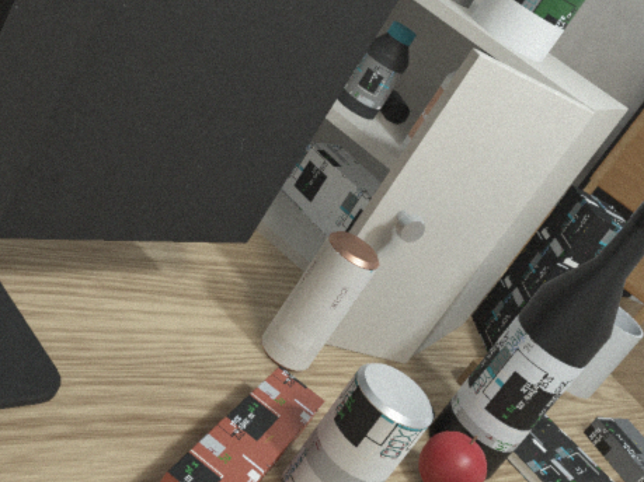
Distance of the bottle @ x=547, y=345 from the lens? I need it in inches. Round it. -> Depth: 33 inches.
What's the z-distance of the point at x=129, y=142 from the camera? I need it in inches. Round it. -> 26 inches, roughly.
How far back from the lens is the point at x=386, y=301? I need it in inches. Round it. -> Somewhere near 37 inches.
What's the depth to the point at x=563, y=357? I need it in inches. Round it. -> Maybe 33 inches.
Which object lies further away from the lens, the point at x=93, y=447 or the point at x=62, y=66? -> Probably the point at x=93, y=447.
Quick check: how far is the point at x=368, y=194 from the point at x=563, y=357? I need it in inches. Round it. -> It comes to 14 inches.
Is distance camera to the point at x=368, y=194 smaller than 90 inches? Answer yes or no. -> yes
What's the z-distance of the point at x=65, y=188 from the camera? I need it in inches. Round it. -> That's 26 inches.
